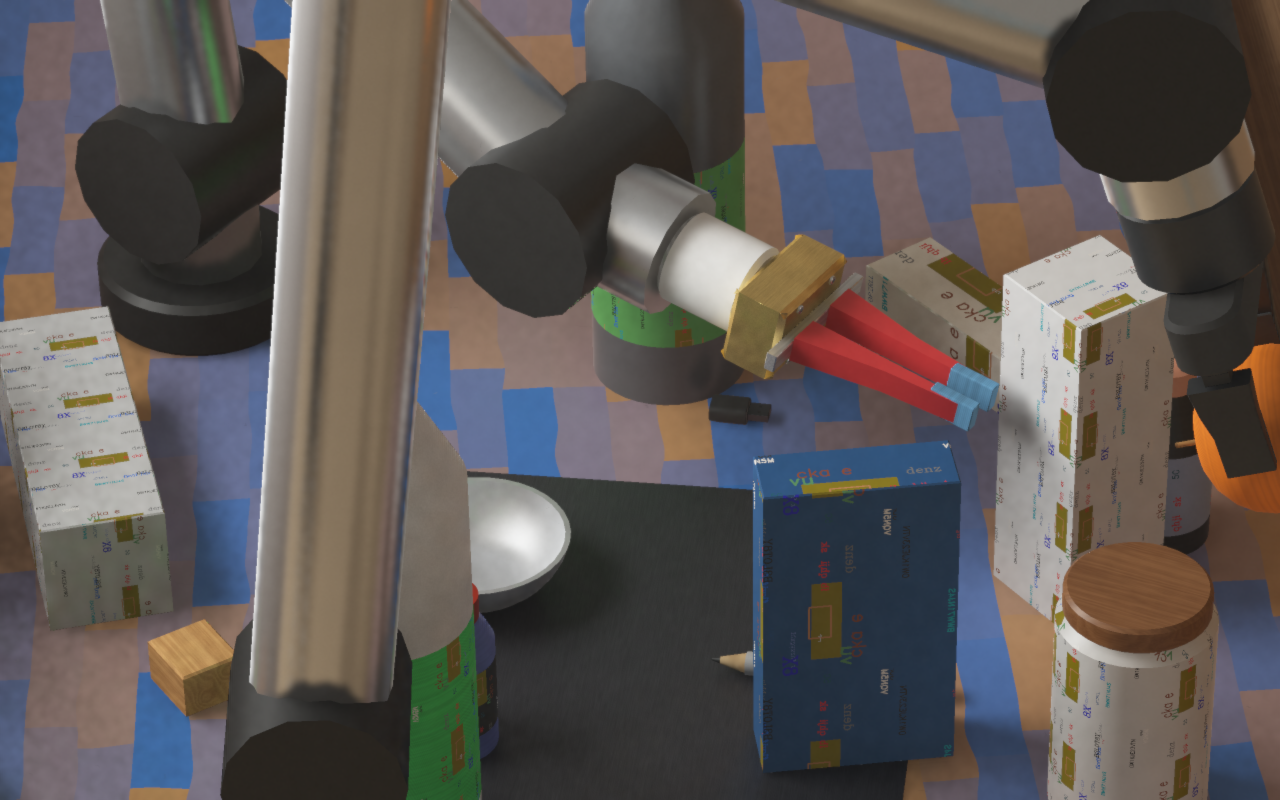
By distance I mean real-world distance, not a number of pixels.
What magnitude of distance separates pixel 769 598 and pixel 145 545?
36.4 cm

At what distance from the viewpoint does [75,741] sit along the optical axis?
256.5 cm

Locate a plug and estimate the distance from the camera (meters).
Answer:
(737, 410), 2.779 meters

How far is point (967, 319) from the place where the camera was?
110.21 inches

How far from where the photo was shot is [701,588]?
266.1 centimetres

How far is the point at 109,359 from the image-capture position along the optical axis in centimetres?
273.0

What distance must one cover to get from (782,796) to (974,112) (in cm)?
66.8

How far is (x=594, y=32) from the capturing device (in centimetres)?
268.5

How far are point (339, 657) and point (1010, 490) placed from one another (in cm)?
53.6

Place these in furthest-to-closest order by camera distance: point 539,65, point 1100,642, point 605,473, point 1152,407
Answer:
point 539,65 → point 605,473 → point 1152,407 → point 1100,642

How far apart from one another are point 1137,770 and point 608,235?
16.08 inches

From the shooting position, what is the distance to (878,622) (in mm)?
2484

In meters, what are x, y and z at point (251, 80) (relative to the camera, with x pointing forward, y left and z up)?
(2.822, 0.223, 0.183)

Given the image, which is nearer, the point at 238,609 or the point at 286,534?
the point at 286,534

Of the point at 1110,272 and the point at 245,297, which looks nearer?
the point at 1110,272

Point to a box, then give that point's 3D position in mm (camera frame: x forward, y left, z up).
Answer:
[1079,416], at (2542, -227, -9)

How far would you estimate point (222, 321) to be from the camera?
9.291 ft

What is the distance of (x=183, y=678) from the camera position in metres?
2.56

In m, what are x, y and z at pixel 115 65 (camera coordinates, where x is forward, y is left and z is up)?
(2.791, 0.297, 0.190)
